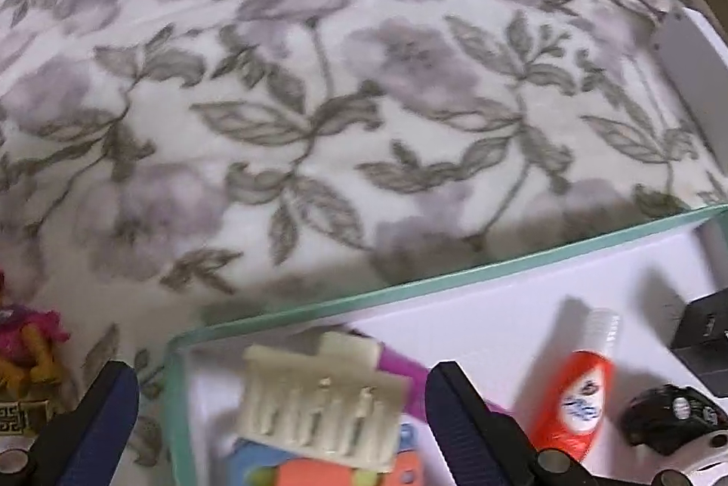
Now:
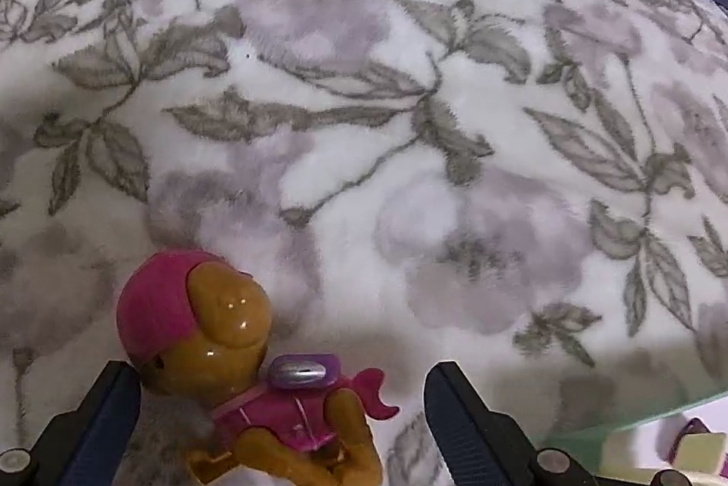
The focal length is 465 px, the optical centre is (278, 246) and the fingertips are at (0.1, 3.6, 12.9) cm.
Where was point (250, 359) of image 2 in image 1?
out of view
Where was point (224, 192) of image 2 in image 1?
out of view
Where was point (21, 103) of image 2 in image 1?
out of view
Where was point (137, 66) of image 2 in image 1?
out of view
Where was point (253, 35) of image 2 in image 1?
[12, 115]
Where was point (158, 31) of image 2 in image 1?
out of view
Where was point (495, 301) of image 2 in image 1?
[148, 257]
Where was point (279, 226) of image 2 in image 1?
[24, 237]
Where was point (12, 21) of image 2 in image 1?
out of view
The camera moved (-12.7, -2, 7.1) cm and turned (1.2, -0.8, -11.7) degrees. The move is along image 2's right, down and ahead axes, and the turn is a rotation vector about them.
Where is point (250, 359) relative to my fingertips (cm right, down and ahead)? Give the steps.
Same point in image 1: out of view, so can't triangulate
Depth by eye ≈ 10.7 cm
Right of the camera = (x - centre x) * depth / focal length = (250 - 278) * 10.7 / 465 = -0.6 cm
Down from the camera = (y - centre y) * depth / focal length = (359 - 246) * 10.7 / 465 = 2.6 cm
Offset = (right, down, depth) - fingertips = (-0.6, 2.6, 10.7) - (0.1, 3.6, 12.9) = (-0.7, -1.0, -2.2) cm
Is that point where the fingertips would close? maybe
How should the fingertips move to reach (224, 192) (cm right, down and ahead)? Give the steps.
Same point in image 1: out of view, so can't triangulate
Depth by eye ≈ 15.2 cm
Right of the camera = (x - centre x) * depth / focal length = (224 - 278) * 15.2 / 465 = -1.8 cm
Down from the camera = (y - centre y) * depth / focal length = (192 - 246) * 15.2 / 465 = -1.8 cm
Offset = (right, down, depth) - fingertips = (-1.8, -1.8, 15.2) - (0.1, 3.6, 12.9) = (-1.9, -5.4, 2.3) cm
Is that point where the fingertips would close? no
